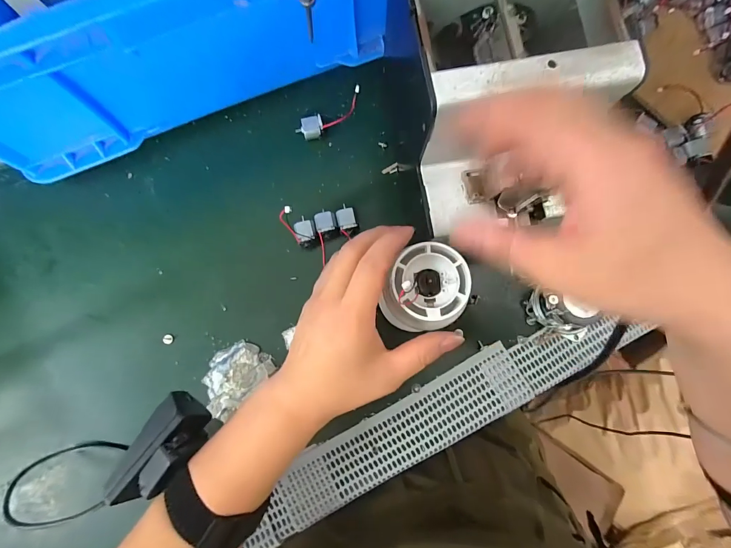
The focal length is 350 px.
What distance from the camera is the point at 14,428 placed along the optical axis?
1.011ft

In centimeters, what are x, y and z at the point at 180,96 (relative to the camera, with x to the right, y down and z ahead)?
(-15.9, -15.2, 30.0)

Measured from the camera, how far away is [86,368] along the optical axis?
1.045ft

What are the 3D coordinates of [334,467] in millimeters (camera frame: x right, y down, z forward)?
(-26, 163, 295)

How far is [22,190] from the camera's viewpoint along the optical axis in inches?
12.81

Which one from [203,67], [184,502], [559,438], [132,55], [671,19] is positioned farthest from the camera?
[559,438]

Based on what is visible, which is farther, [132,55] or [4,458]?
[4,458]

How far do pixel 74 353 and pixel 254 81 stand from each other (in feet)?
0.975

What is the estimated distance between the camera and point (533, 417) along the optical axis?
2.922 ft

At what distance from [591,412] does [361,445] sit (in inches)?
29.96

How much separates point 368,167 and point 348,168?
20mm

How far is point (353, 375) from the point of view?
8.27 inches

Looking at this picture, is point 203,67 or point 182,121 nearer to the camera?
point 203,67

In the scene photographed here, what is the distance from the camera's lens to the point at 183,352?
315mm

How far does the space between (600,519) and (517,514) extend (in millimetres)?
740

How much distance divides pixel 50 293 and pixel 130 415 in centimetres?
13.2

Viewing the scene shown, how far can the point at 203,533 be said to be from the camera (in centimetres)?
20.5

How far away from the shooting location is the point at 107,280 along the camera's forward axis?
0.320 meters

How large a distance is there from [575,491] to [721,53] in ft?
2.936

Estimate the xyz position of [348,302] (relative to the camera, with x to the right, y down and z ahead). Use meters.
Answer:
(-0.010, 0.017, 0.208)

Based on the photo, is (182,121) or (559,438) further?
(559,438)

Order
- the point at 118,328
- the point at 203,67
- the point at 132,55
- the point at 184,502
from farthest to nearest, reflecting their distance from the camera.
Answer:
the point at 118,328
the point at 203,67
the point at 132,55
the point at 184,502

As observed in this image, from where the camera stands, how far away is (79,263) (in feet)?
1.048
